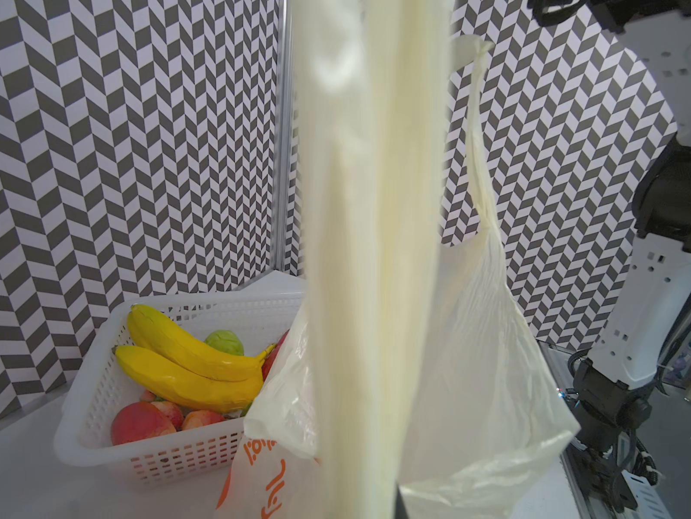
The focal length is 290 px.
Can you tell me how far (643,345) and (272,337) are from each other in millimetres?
548

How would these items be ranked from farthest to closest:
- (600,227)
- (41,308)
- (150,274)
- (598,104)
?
(600,227)
(598,104)
(150,274)
(41,308)

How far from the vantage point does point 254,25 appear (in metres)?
0.634

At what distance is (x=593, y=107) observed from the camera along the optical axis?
1.877 feet

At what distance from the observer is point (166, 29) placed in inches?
18.73

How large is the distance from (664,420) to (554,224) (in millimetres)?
426

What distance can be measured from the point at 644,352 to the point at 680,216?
0.163 meters

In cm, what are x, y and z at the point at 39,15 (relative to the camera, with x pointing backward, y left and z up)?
(-35.3, 32.6, 24.0)

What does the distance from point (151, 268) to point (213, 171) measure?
21.6cm

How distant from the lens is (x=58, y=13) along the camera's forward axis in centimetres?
36.6

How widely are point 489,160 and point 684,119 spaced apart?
1.356ft

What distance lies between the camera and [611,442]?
0.407 m

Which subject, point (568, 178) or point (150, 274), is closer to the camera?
point (150, 274)

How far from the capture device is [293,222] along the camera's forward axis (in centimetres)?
85.5

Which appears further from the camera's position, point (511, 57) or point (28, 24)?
point (511, 57)

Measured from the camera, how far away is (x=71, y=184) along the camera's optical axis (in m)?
0.404

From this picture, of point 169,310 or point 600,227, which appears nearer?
point 169,310

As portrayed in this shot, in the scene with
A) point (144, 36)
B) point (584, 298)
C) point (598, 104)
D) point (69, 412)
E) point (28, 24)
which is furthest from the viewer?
point (584, 298)

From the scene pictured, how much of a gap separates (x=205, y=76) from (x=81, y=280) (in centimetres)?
37.6

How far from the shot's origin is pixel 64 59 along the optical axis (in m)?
0.377

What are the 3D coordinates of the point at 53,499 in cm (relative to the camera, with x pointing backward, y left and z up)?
(-29.8, 30.3, -23.2)

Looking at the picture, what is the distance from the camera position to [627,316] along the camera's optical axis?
345 millimetres

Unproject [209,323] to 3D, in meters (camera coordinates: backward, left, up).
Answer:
(-0.490, 0.226, -0.104)
